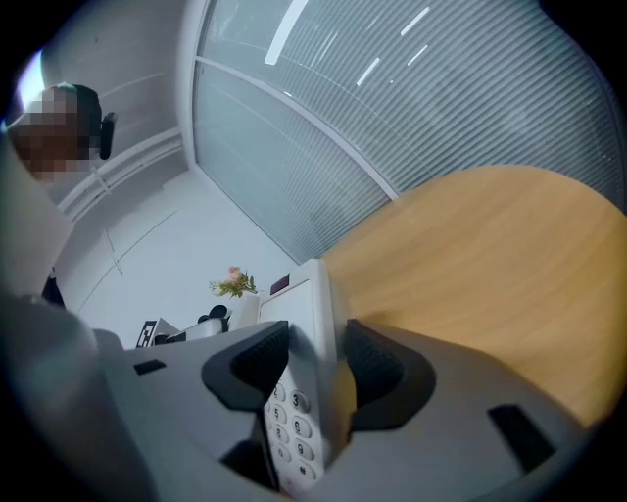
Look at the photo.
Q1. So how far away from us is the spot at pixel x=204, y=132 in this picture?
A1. 36.8 inches

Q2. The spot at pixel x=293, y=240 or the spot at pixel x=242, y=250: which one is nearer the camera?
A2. the spot at pixel x=293, y=240

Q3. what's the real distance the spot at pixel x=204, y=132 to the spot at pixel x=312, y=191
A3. 47.4 inches

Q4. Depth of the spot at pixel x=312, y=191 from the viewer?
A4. 32.3 inches

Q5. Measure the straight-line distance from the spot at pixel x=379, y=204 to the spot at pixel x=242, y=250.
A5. 54.0 inches

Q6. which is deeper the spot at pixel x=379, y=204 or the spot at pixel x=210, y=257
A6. the spot at pixel x=210, y=257

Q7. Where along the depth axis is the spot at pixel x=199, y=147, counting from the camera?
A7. 43.9 inches

